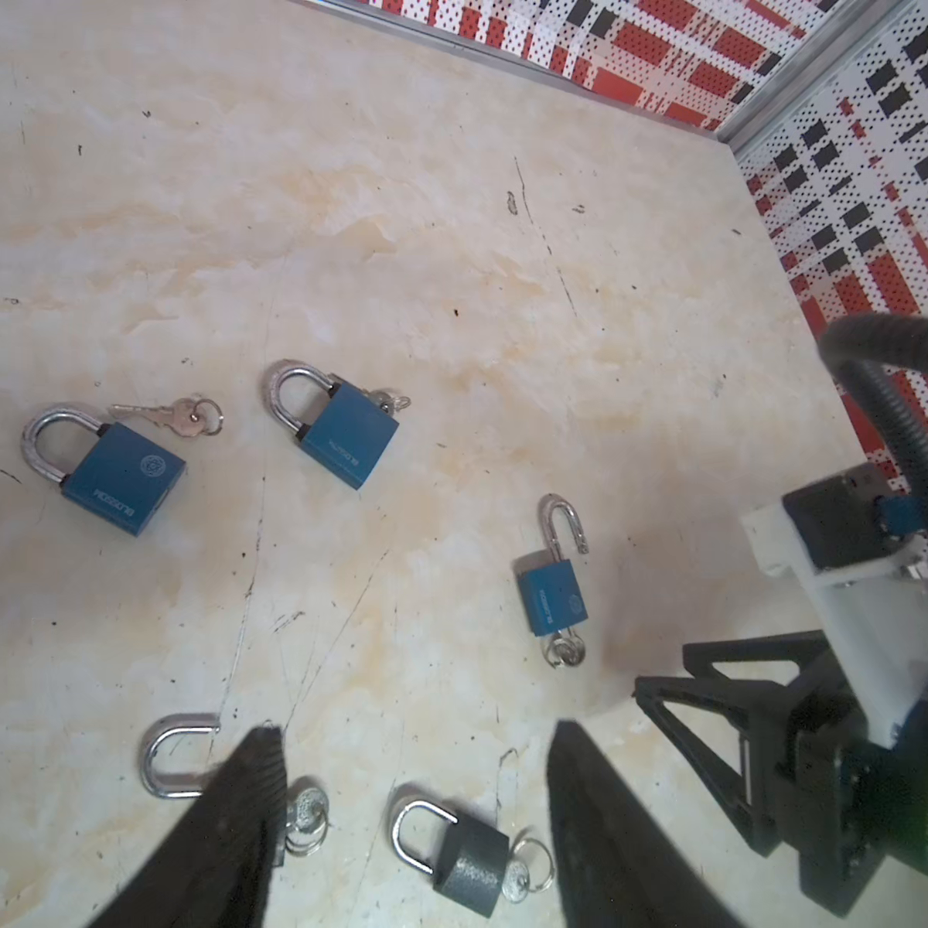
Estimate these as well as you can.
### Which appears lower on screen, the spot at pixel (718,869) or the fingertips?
The spot at pixel (718,869).

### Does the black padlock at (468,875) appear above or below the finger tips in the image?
Below.

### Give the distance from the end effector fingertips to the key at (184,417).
About 21.3 cm.

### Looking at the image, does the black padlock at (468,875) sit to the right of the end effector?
Yes.

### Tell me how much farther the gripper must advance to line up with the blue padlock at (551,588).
About 17.7 cm.

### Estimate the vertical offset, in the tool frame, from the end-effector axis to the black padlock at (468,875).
Down by 17.5 cm.

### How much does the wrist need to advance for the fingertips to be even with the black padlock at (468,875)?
About 7.1 cm.

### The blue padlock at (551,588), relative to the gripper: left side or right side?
Right.

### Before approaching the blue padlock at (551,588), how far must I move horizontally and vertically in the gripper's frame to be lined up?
Right by 8.2 cm; down by 11.1 cm.

